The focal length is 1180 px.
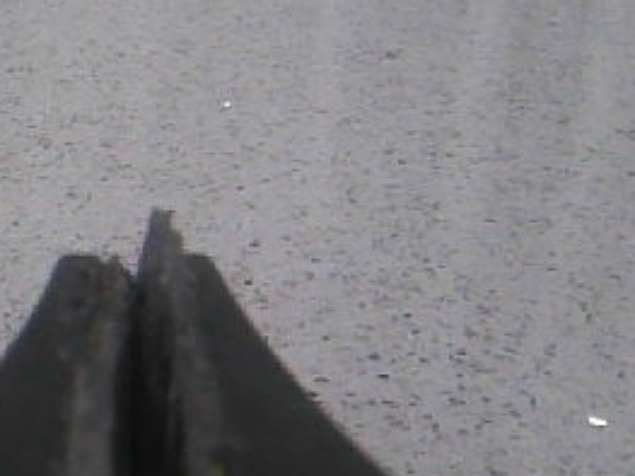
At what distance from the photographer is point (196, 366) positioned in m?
0.096

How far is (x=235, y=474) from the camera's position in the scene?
80mm

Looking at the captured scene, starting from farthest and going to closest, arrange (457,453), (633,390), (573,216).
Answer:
1. (573,216)
2. (633,390)
3. (457,453)

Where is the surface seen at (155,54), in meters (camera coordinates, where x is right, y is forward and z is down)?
(-0.061, 0.445, -0.069)

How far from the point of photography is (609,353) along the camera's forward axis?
30.1 cm

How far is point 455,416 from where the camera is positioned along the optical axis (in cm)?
27.2

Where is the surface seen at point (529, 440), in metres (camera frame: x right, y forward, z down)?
(0.044, 0.269, 0.042)

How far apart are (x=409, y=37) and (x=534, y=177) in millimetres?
124

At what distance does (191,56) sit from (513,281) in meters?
0.174

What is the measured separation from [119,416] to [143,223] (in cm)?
23.9

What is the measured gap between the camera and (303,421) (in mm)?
89

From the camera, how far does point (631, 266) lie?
0.340 meters

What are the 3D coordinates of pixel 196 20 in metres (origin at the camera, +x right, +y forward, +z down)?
(-0.049, 0.482, -0.089)

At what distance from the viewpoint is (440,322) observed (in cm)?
30.4

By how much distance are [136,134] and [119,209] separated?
0.051m

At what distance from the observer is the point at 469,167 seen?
0.385 meters

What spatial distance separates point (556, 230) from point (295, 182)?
0.075 m

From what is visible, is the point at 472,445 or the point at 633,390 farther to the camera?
the point at 633,390

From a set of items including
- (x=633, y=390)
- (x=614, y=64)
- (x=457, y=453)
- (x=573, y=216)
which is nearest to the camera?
(x=457, y=453)

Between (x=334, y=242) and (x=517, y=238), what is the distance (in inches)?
2.07

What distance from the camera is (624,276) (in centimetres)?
33.4

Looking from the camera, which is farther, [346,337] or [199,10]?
[199,10]

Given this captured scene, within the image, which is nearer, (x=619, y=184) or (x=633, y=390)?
(x=633, y=390)
